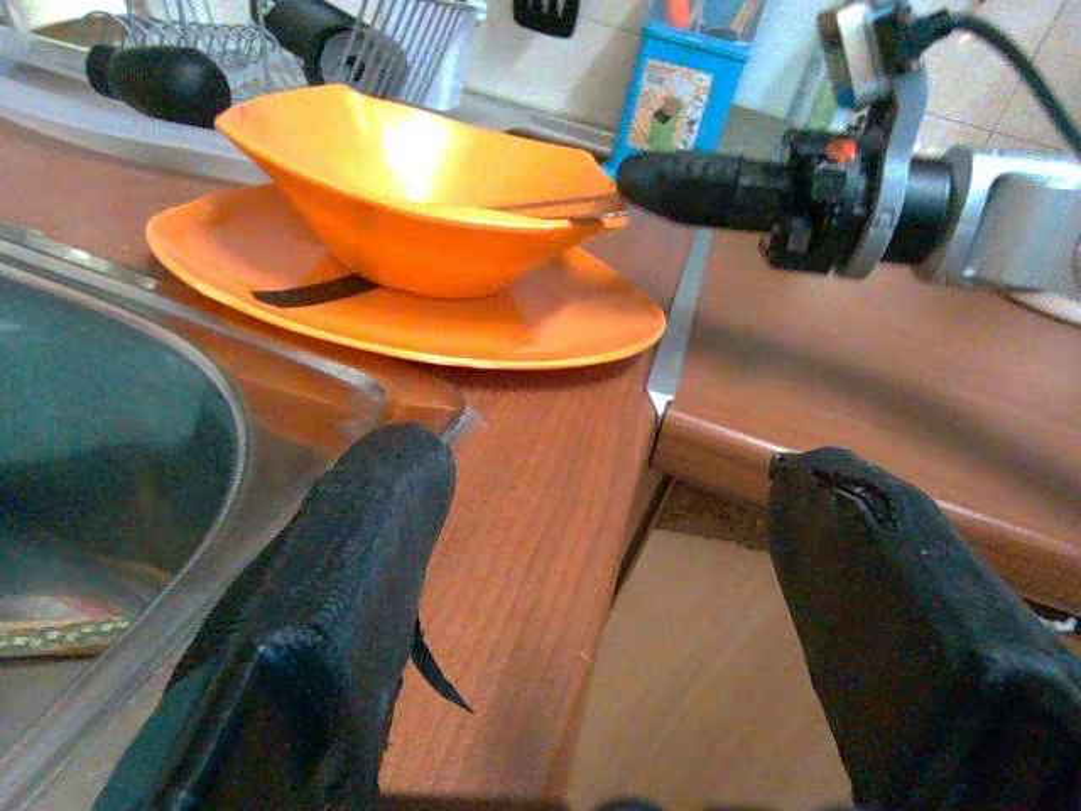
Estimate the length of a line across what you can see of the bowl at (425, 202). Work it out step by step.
Actual size ≈ 13.0 cm
Endpoints: (246, 153), (575, 243)
Size in the image = √((575 − 246)² + (243 − 153)²) = 341 px
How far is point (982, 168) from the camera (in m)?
0.282
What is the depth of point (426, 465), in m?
0.092
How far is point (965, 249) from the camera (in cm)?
29.4
